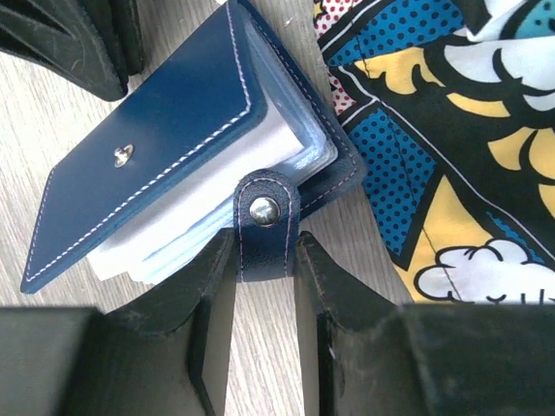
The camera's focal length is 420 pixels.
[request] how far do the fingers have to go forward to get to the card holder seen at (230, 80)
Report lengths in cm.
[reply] 1.4 cm.
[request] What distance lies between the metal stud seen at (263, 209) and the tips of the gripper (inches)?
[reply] 0.8 in.
